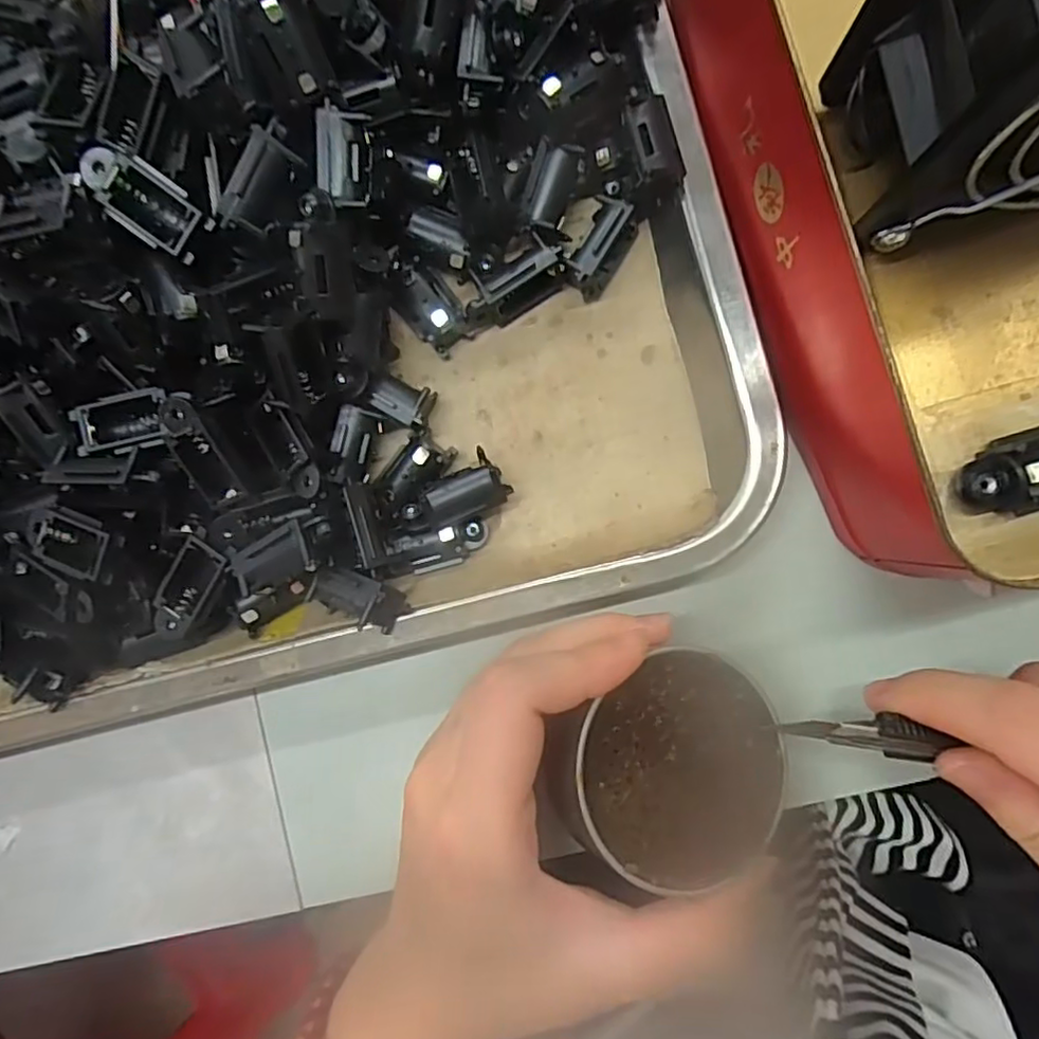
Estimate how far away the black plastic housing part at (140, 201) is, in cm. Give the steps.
Opposite edges: (81, 155), (192, 235)
Real span ≈ 3.9 cm
Span in the image = √((192 - 81)² + (235 - 155)²) = 137 px
Focal length ≈ 670 px
Distance = focal length × real span / span in the image = 670 × 3.9 / 137 = 19.1 cm
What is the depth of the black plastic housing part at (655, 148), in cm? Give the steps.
Opposite edges: (641, 99), (667, 190)
Real span ≈ 3.0 cm
Span in the image = √((667 - 641)² + (190 - 99)²) = 95 px
Distance = focal length × real span / span in the image = 670 × 3.0 / 95 = 21.2 cm
